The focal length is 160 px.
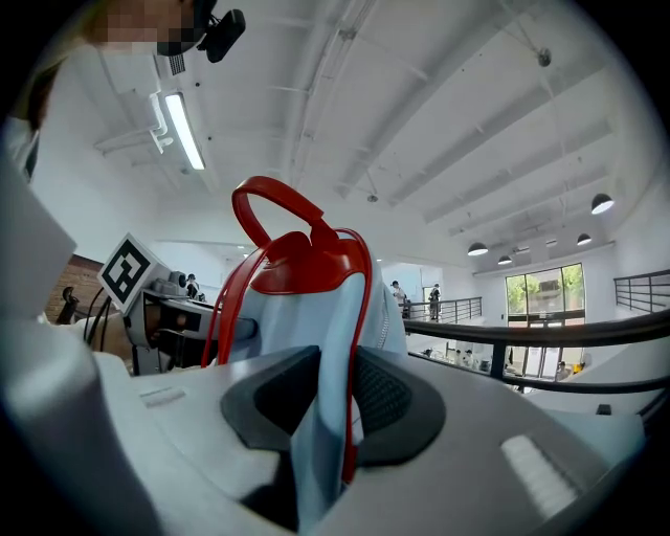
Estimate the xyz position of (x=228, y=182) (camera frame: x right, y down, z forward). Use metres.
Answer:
(-2.376, -1.941, 2.913)

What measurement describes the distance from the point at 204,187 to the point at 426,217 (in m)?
6.473

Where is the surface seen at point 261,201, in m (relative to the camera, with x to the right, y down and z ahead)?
(-1.724, -1.587, 3.368)

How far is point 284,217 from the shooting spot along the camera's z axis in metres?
3.539

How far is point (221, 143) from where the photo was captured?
192.1 cm

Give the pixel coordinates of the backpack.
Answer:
(314, 314)

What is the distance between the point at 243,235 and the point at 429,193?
189.98 inches

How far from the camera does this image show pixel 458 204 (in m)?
3.759

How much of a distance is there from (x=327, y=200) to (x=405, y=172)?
6.611 feet

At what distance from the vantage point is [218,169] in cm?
244.7

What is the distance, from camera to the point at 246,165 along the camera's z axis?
254.3cm

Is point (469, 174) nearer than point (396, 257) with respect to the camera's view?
Yes

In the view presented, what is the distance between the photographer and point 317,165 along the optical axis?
2915 millimetres

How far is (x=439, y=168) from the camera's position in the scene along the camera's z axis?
2.778 metres

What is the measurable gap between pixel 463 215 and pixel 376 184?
3.160 meters

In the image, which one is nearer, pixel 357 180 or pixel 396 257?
pixel 357 180

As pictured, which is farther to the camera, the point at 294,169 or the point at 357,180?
the point at 357,180

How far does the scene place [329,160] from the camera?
2803 mm
